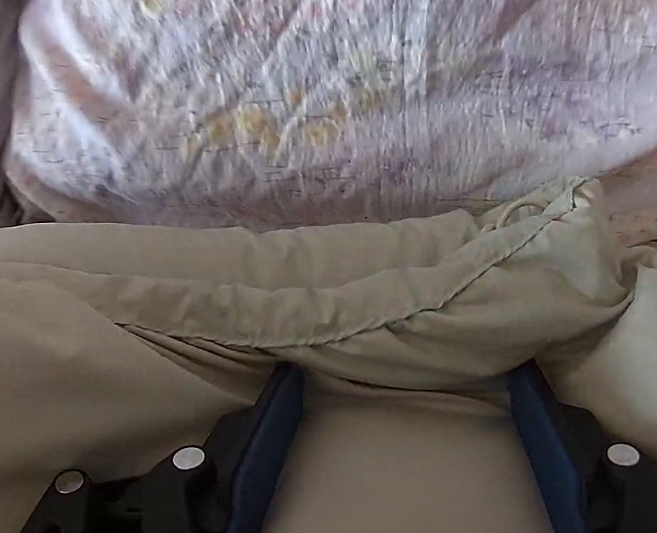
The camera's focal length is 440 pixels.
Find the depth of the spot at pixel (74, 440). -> Approximately 0.083 m.
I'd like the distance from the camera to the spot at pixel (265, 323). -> 0.114 m from the camera.
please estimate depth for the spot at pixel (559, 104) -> It's about 0.142 m away.
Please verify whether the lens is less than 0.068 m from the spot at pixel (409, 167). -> No
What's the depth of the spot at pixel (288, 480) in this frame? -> 0.095 m or so.
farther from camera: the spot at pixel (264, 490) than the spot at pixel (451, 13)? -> No
